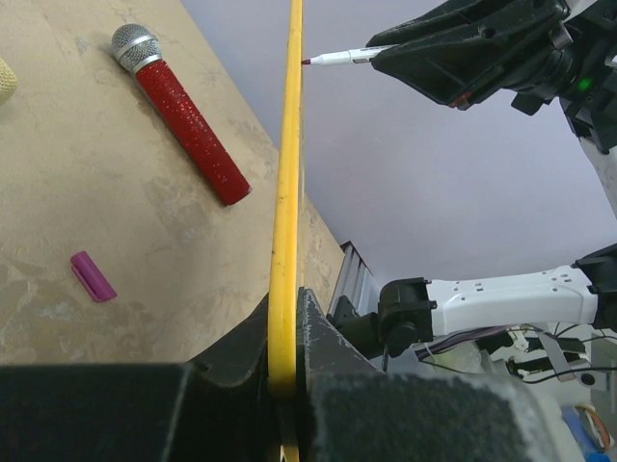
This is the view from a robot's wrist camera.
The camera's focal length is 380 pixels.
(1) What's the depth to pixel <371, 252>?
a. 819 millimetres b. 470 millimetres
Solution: a
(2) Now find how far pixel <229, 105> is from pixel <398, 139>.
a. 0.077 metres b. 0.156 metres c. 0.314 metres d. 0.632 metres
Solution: c
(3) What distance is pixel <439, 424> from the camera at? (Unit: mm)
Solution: 31 millimetres
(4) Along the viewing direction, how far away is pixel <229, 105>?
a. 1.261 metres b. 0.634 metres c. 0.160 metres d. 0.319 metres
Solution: b
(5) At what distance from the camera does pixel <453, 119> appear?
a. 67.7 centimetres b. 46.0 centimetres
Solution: a
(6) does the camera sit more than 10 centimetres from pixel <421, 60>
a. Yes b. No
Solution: a
